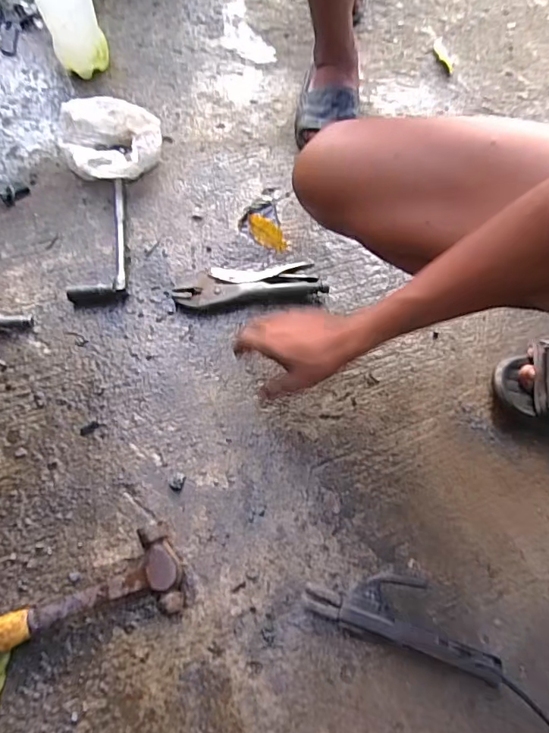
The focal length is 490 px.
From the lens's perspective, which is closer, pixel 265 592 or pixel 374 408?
pixel 265 592

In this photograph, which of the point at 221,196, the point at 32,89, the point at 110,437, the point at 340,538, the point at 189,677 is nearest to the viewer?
the point at 189,677

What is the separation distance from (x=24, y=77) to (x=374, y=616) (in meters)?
1.009

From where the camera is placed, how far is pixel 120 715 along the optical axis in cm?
47.5

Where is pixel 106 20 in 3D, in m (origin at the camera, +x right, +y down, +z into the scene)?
(-0.316, -0.652, 0.931)

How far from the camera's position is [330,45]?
770 mm

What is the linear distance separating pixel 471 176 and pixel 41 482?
55.7 cm

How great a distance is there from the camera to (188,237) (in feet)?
2.394

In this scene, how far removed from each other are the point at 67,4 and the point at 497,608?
3.393 ft

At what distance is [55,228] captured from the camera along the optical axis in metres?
0.740

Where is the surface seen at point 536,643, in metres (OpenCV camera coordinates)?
(0.270, 0.285, 0.509)

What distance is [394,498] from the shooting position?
1.872ft

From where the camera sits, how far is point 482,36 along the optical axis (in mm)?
1043

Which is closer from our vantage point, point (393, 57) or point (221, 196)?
point (221, 196)

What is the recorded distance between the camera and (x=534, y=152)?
417mm

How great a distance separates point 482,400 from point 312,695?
1.307 feet

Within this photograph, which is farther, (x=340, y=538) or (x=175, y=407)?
(x=175, y=407)

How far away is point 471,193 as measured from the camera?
0.437 meters

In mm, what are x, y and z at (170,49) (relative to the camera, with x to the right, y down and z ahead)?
(-190, -580, 907)

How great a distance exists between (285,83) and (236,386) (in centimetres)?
60.6

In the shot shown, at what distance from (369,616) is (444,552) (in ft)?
0.403

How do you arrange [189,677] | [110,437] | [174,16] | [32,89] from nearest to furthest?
[189,677] → [110,437] → [32,89] → [174,16]

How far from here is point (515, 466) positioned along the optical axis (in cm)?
60.9
